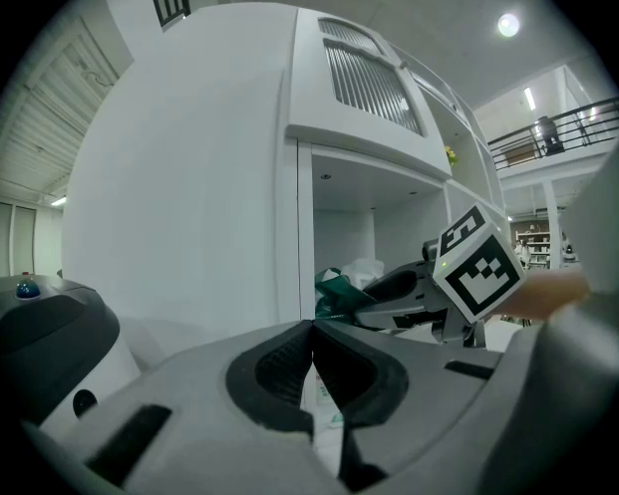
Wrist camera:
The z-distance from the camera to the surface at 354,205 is 356 mm.
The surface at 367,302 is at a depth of 186 mm.
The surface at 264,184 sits 374 mm from the camera.
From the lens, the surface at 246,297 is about 366 mm away.
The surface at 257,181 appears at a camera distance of 371 mm.
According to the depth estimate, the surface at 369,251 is 429 mm from the camera.
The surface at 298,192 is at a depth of 145 mm.
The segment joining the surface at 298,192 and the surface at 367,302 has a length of 160 mm.
